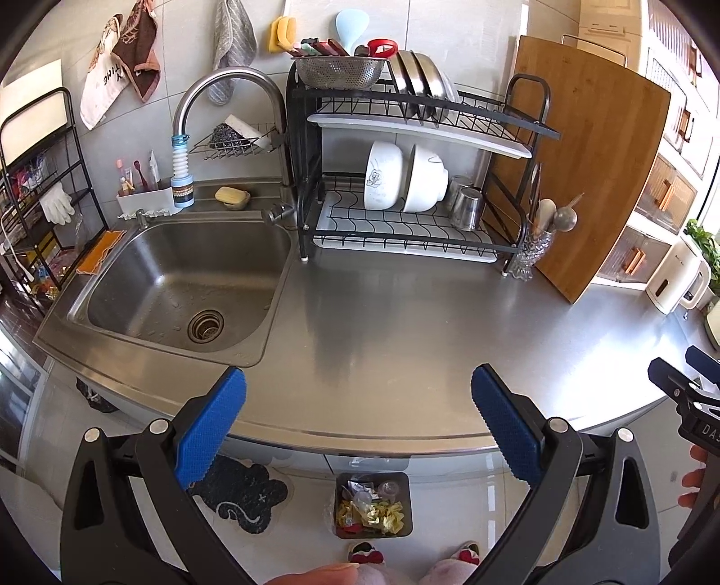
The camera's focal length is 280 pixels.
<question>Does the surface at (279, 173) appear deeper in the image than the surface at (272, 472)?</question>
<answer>No.</answer>
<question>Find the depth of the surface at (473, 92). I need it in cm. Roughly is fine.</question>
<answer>Approximately 47 centimetres.</answer>
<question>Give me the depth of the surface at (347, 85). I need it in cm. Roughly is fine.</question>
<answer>Approximately 27 centimetres.</answer>
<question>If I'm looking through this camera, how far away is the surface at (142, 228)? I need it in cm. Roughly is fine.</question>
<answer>Approximately 62 centimetres.</answer>
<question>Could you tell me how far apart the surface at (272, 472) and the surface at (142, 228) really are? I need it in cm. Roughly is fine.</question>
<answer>Approximately 99 centimetres.</answer>
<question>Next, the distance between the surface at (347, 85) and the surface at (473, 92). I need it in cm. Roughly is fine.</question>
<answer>Approximately 38 centimetres.</answer>
